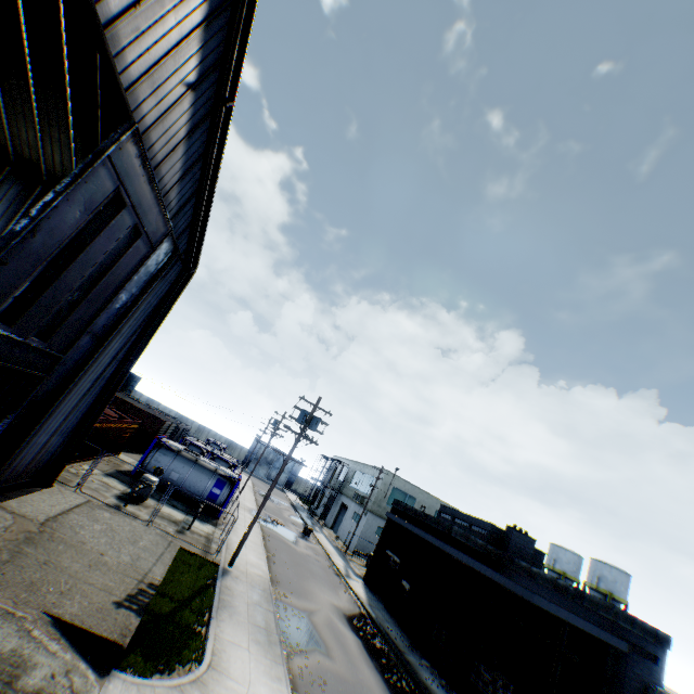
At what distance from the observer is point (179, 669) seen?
9.68 meters

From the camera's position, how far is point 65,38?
37.1ft

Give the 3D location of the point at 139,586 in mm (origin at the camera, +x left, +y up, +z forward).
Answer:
(6681, -7693, 11164)

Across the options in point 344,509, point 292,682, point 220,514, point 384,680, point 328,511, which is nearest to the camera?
point 292,682

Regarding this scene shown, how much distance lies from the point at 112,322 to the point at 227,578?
41.9 feet

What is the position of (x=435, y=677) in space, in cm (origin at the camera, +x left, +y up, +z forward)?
(-456, -1702, 1789)

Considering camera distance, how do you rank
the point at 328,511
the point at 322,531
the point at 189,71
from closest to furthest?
the point at 189,71
the point at 322,531
the point at 328,511

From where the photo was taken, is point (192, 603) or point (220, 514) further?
point (220, 514)

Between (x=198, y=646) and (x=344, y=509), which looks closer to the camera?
(x=198, y=646)

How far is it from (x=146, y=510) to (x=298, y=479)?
56.5m

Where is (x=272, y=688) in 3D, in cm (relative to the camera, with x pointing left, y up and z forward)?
(228, -1045, 1063)

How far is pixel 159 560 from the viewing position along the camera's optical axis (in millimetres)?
13539

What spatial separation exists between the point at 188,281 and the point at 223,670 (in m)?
14.4

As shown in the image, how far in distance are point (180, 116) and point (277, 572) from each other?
23562 mm

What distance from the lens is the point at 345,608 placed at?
70.4ft

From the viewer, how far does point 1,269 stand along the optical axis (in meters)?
7.05

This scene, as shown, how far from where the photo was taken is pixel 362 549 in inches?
1575

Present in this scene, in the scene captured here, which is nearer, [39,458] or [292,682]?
[292,682]

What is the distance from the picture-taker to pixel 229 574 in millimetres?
17000

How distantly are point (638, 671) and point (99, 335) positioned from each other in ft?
90.7

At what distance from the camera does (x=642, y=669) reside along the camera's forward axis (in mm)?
16391

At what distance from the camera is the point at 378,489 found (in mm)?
41906

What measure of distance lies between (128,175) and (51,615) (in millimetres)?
10905
